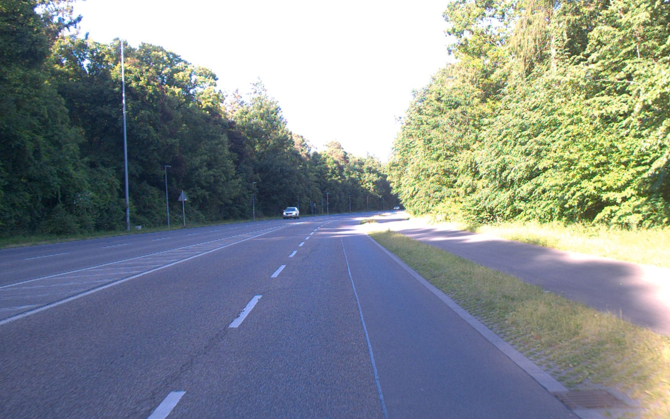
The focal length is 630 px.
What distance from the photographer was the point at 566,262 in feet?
54.0

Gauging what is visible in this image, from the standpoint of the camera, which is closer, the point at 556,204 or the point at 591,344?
the point at 591,344

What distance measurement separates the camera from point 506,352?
6919 mm

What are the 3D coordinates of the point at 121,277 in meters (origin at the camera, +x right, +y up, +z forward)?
(-4.92, -1.48, 14.51)

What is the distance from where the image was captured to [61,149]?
4241 cm

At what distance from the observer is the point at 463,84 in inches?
2084

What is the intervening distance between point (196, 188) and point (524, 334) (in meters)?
61.8

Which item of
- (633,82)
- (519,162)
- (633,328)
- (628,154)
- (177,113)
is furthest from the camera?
(177,113)

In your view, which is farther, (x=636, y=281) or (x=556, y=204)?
(x=556, y=204)

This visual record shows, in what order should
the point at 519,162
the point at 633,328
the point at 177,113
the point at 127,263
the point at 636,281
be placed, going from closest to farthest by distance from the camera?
the point at 633,328
the point at 636,281
the point at 127,263
the point at 519,162
the point at 177,113

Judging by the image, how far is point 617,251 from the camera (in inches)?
692

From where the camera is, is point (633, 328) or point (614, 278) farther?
point (614, 278)

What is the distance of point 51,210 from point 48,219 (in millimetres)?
677

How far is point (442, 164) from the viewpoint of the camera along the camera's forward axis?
48236mm

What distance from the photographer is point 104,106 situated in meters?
53.5

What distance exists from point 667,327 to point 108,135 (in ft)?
167

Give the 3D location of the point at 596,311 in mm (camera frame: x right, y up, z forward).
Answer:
(3747, -1391, 8941)

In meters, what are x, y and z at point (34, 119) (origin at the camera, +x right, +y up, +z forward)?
(-17.11, 4.90, 35.91)

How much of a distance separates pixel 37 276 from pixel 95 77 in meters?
41.0

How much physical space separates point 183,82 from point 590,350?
2634 inches

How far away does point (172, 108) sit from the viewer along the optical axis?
66.0 m

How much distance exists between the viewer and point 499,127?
104ft

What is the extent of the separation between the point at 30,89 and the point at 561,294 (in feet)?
88.6
